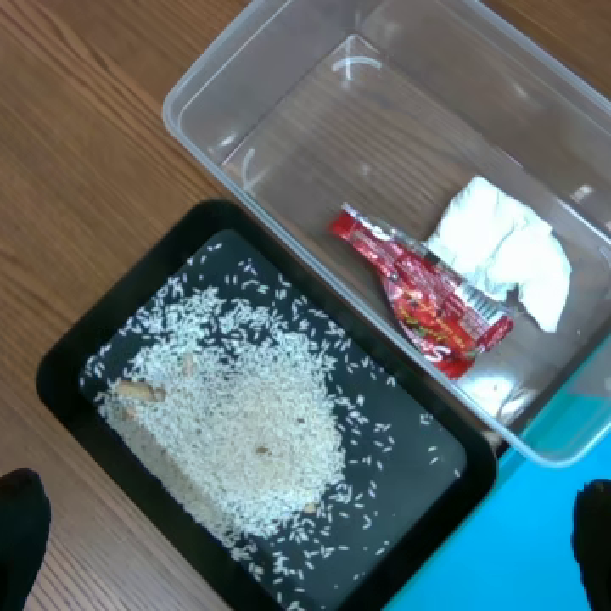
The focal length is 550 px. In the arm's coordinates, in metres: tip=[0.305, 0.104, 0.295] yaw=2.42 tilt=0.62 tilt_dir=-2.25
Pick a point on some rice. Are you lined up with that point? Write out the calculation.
Rice: pixel (235, 440)
Going straight down, the gripper lands at: (324, 426)
Gap right in the image: about -0.064 m
Gap up in the image: about -0.011 m
Image right, in the arm's axes = (cos(yaw), sin(yaw)) = (cos(2.42), sin(2.42)) = (-0.751, 0.661)
Image up, in the arm's axes = (-sin(yaw), cos(yaw)) = (-0.661, -0.751)
Move = gap right * image right + gap up * image up = -0.064 * (-0.751, 0.661) + (-0.011) * (-0.661, -0.751) = (0.055, -0.034) m
New position = tip + move = (0.305, 0.104) + (0.055, -0.034) = (0.360, 0.070) m
Distance to move = sqrt(0.055^2 + (-0.034)^2) = 0.065 m
Lined up (within 0.02 m)? 0.065 >= 0.02, so no
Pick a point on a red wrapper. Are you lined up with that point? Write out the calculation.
Red wrapper: pixel (457, 323)
Going straight down, the gripper lands at: (324, 426)
Gap right in the image: about 0.087 m
Gap up in the image: about 0.070 m
Image right, in the arm's axes = (cos(yaw), sin(yaw)) = (cos(2.42), sin(2.42)) = (-0.751, 0.661)
Image up, in the arm's axes = (-sin(yaw), cos(yaw)) = (-0.661, -0.751)
Move = gap right * image right + gap up * image up = 0.087 * (-0.751, 0.661) + 0.070 * (-0.661, -0.751) = (-0.112, 0.005) m
New position = tip + move = (0.305, 0.104) + (-0.112, 0.005) = (0.193, 0.109) m
Distance to move = sqrt((-0.112)^2 + 0.005^2) = 0.112 m
Lined up (within 0.02 m)? 0.112 >= 0.02, so no
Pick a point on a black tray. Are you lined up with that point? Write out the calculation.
Black tray: pixel (435, 516)
Going straight down, the gripper lands at: (324, 426)
Gap right in the image: about 0.076 m
Gap up in the image: about -0.059 m
Image right, in the arm's axes = (cos(yaw), sin(yaw)) = (cos(2.42), sin(2.42)) = (-0.751, 0.661)
Image up, in the arm's axes = (-sin(yaw), cos(yaw)) = (-0.661, -0.751)
Move = gap right * image right + gap up * image up = 0.076 * (-0.751, 0.661) + (-0.059) * (-0.661, -0.751) = (-0.018, 0.095) m
New position = tip + move = (0.305, 0.104) + (-0.018, 0.095) = (0.287, 0.199) m
Distance to move = sqrt((-0.018)^2 + 0.095^2) = 0.097 m
Lined up (within 0.02 m)? 0.097 >= 0.02, so no
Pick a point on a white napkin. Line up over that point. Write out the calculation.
White napkin: pixel (491, 240)
Going straight down, the gripper lands at: (324, 426)
Gap right in the image: about 0.112 m
Gap up in the image: about 0.126 m
Image right, in the arm's axes = (cos(yaw), sin(yaw)) = (cos(2.42), sin(2.42)) = (-0.751, 0.661)
Image up, in the arm's axes = (-sin(yaw), cos(yaw)) = (-0.661, -0.751)
Move = gap right * image right + gap up * image up = 0.112 * (-0.751, 0.661) + 0.126 * (-0.661, -0.751) = (-0.167, -0.021) m
New position = tip + move = (0.305, 0.104) + (-0.167, -0.021) = (0.138, 0.083) m
Distance to move = sqrt((-0.167)^2 + (-0.021)^2) = 0.168 m
Already lined up (within 0.02 m)? 0.168 >= 0.02, so no
